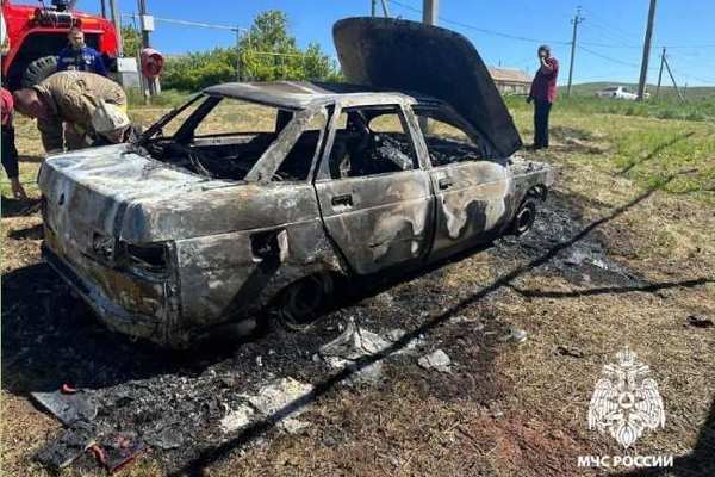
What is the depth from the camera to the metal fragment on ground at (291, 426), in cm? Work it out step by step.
Edge pixels: (278, 422), (304, 428)
Actual size parallel to the image plane ~ 13.6 cm
Size in pixels = sqrt((304 - 278)**2 + (428 - 422)**2) = 27 px
Focal length ~ 550 px
Distance from the camera = focal length * actual size / size in pixels = 550 * 13.6 / 27 = 277.0 cm
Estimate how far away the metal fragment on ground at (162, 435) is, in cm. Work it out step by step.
Edge pixels: (146, 442), (183, 434)
Actual size parallel to the image plane ~ 17.8 cm
Size in pixels = sqrt((183 - 146)**2 + (442 - 434)**2) = 38 px
Distance from the camera = focal length * actual size / size in pixels = 550 * 17.8 / 38 = 257.6 cm
